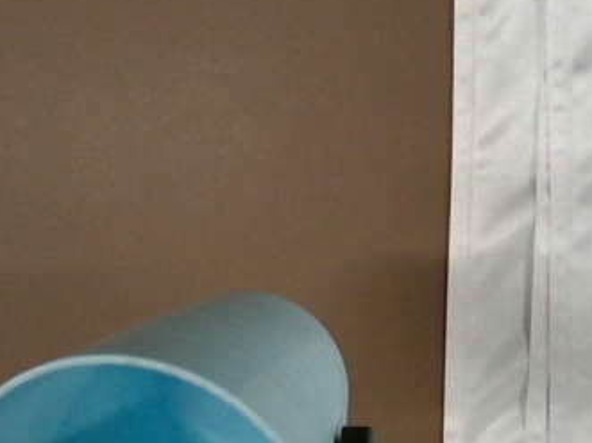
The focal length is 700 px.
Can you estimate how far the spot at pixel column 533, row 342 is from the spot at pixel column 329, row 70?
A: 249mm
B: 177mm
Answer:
B
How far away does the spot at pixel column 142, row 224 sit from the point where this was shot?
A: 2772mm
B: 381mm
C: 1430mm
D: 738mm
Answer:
B
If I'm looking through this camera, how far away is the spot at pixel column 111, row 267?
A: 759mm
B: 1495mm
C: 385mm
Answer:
C
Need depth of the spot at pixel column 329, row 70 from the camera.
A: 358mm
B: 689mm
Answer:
A
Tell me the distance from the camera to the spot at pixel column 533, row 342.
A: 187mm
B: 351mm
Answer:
B
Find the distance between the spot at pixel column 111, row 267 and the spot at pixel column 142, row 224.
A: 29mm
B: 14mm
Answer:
A
